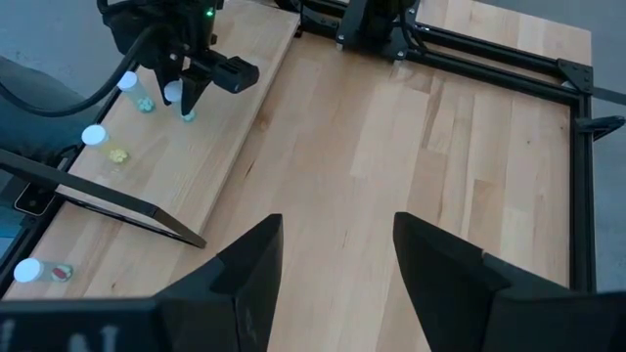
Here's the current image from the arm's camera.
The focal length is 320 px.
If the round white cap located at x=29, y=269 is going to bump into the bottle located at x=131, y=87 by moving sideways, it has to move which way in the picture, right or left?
Right.
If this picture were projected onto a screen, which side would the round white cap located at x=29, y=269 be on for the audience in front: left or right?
Left.
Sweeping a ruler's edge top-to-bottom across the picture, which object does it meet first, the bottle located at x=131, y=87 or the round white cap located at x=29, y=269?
The bottle.
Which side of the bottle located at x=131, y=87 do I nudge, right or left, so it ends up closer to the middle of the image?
Left.
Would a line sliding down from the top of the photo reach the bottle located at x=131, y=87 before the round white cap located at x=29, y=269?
Yes.
